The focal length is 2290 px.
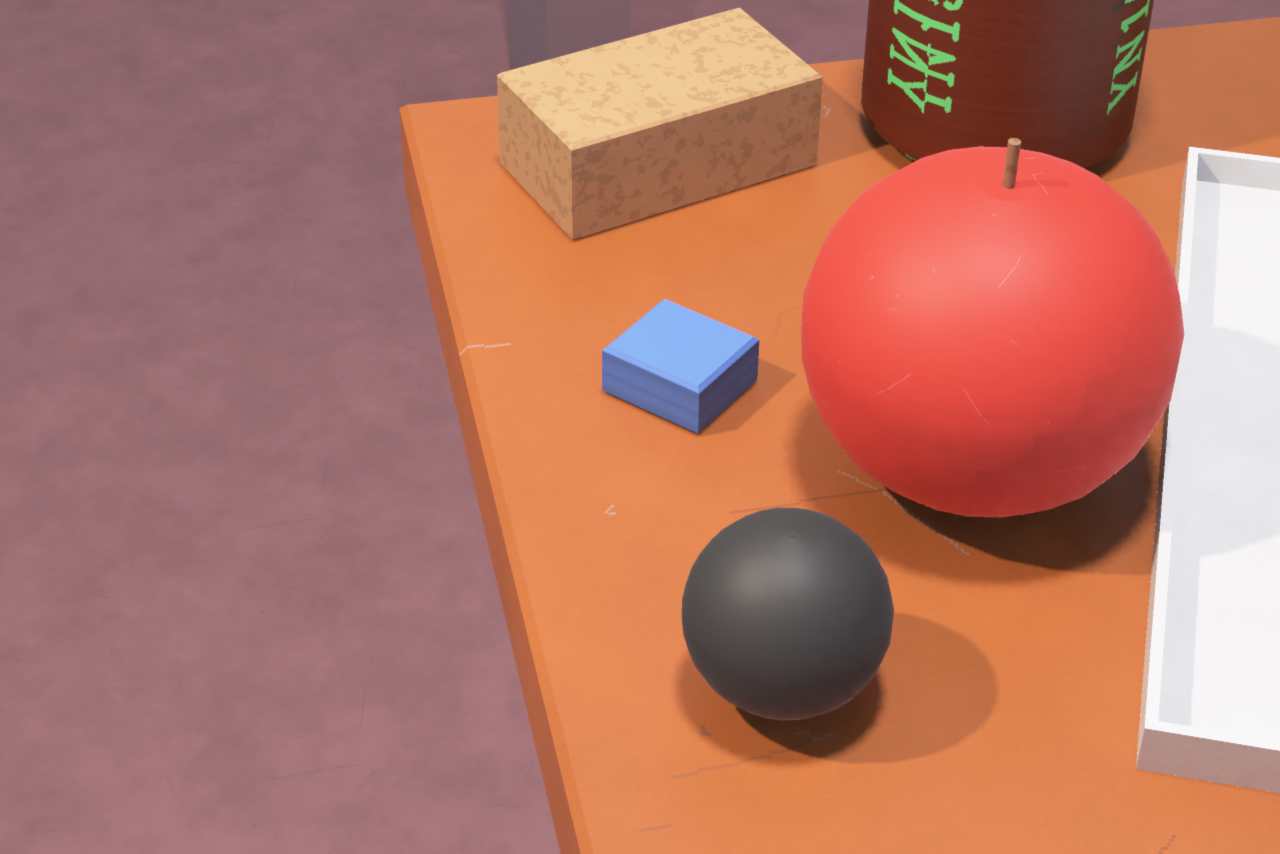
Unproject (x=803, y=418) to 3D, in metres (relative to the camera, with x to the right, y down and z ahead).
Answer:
(0.036, -0.002, 0.508)

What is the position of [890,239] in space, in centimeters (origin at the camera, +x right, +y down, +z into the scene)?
(4.9, -3.7, 44.8)

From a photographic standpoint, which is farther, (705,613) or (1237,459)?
(1237,459)

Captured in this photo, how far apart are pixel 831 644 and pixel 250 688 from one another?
1.38 m

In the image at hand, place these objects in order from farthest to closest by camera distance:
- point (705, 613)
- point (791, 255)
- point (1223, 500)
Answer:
point (791, 255), point (1223, 500), point (705, 613)

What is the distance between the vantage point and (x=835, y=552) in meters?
0.42

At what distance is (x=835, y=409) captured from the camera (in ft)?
1.51

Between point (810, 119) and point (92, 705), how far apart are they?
1.27 metres

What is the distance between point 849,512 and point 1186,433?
0.258 feet

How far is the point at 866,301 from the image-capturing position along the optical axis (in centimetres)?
44.7

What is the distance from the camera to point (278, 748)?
66.63 inches

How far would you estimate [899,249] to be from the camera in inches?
17.54

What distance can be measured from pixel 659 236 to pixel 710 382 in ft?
0.25

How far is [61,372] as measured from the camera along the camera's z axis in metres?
2.04

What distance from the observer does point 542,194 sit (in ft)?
1.86

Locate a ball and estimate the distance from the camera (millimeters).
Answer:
[787, 613], 411 millimeters

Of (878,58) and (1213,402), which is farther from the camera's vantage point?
(878,58)

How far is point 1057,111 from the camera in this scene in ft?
1.84
